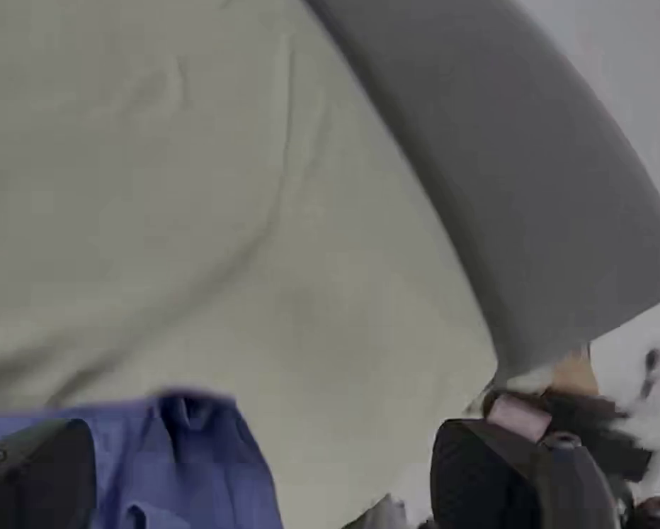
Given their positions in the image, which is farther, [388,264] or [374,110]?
[374,110]

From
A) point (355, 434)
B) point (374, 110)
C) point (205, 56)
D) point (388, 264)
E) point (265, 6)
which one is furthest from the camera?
point (374, 110)

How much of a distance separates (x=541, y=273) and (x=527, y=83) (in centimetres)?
44.5

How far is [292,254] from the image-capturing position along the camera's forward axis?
1.394 ft

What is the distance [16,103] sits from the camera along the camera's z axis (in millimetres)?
223

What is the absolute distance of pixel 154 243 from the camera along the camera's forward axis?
0.928 feet

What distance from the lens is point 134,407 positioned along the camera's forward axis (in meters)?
0.20

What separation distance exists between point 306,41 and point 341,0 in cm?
38.5

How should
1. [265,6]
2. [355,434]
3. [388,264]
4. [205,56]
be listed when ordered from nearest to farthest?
[355,434] < [205,56] < [388,264] < [265,6]

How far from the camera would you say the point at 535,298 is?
858mm

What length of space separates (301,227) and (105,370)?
29.2 centimetres

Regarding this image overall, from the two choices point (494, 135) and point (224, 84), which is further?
point (494, 135)

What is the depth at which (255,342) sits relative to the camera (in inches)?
12.83

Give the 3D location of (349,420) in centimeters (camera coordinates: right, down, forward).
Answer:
(2.2, 15.1, 37.7)

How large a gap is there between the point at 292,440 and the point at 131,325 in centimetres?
15.9

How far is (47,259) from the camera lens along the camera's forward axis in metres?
0.21

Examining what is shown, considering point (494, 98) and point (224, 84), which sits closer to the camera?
point (224, 84)

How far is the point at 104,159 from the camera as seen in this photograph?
0.905 ft

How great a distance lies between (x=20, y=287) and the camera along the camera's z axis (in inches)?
7.28

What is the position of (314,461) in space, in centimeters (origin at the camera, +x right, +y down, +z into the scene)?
(-0.8, 16.6, 31.7)

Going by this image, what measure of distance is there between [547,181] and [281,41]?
26.22 inches

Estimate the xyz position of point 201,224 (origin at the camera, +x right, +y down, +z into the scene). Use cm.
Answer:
(-11.0, -3.4, 33.3)

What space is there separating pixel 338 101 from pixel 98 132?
0.65 m
